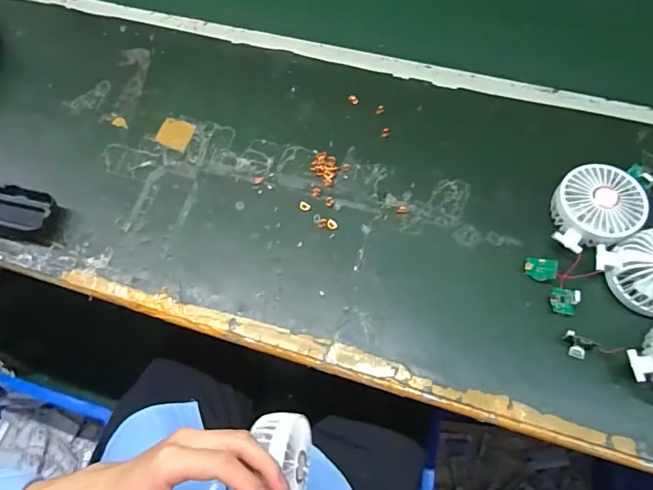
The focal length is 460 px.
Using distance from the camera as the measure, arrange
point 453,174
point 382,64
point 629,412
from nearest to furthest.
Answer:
point 629,412, point 453,174, point 382,64

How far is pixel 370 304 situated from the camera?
495 mm

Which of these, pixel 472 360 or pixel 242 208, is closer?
pixel 472 360

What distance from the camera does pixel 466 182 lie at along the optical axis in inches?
21.72

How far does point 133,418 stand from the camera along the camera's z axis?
1.811ft

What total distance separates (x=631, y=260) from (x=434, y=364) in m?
0.224

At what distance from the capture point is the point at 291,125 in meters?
0.598

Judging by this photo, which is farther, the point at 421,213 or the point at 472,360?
the point at 421,213

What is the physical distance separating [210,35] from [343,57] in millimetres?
201

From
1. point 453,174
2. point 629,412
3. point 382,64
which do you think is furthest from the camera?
point 382,64

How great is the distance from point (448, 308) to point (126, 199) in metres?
0.404

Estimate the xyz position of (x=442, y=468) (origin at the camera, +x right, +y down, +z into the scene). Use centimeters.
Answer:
(25.7, 49.6, 100.5)

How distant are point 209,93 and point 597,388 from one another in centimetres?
57.6

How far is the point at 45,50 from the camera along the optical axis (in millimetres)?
658

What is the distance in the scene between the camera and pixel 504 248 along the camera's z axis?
513 millimetres

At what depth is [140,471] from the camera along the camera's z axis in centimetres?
31.2

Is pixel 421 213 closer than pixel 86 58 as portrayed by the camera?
Yes

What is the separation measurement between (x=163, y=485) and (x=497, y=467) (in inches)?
35.57

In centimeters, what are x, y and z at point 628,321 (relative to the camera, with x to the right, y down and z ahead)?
(30.9, 7.9, 47.0)

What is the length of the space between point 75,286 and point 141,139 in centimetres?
20.7

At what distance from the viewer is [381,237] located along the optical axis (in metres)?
0.528

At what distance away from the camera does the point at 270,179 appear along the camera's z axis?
0.564 m

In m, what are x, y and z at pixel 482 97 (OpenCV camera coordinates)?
(0.205, -0.193, 0.606)
